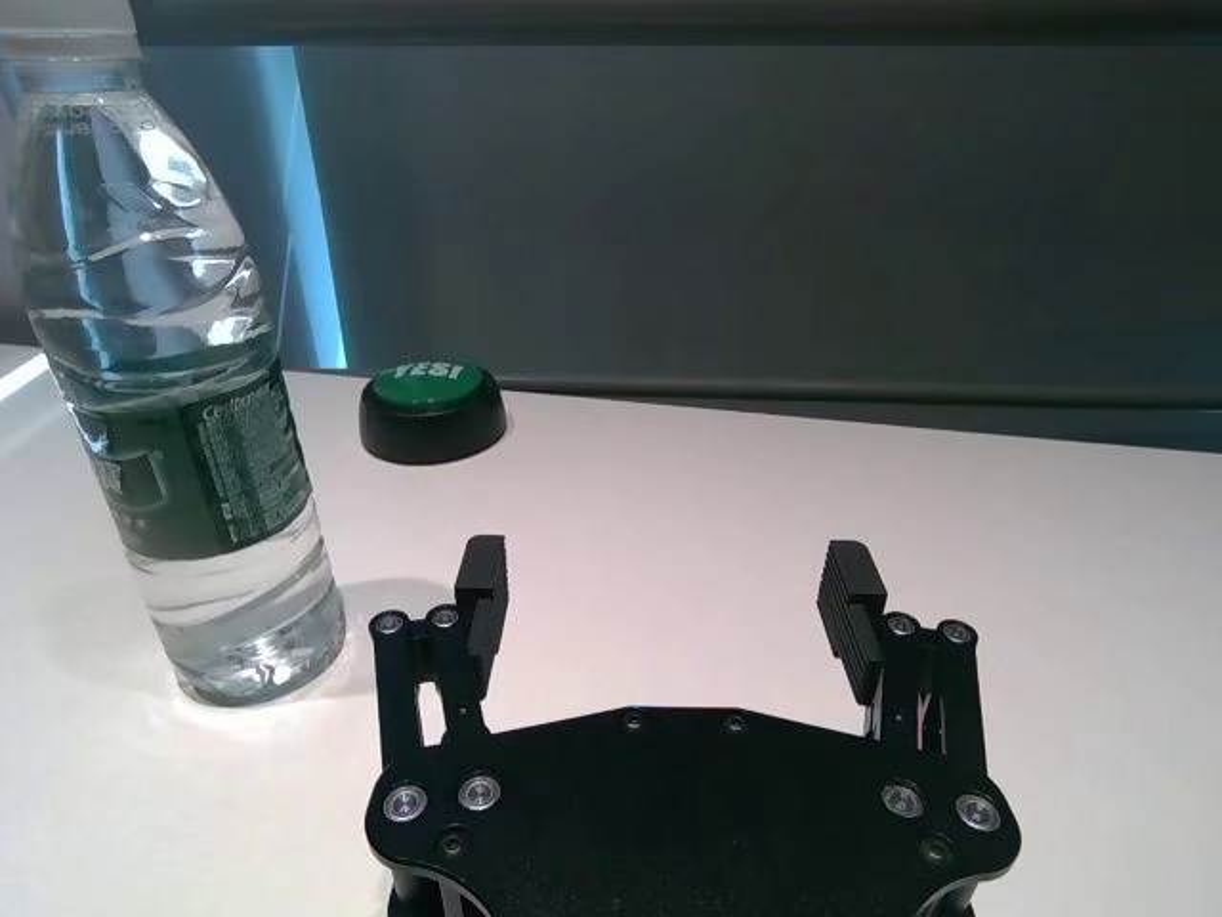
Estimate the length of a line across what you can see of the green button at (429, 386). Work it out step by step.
Physical span ≈ 6.1 cm
Edges: (373, 386), (478, 386)
Span in the image = 478 − 373 = 105 px
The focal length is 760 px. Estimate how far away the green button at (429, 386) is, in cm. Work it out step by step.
Distance = focal length × physical span / span in the image = 760 × 6.1 / 105 = 44.2 cm
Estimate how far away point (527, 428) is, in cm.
46.5
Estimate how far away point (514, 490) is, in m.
0.404
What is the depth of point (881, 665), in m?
0.141
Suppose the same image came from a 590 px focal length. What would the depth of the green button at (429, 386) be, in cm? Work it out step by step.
Distance = focal length × physical span / span in the image = 590 × 6.1 / 105 = 34.3 cm
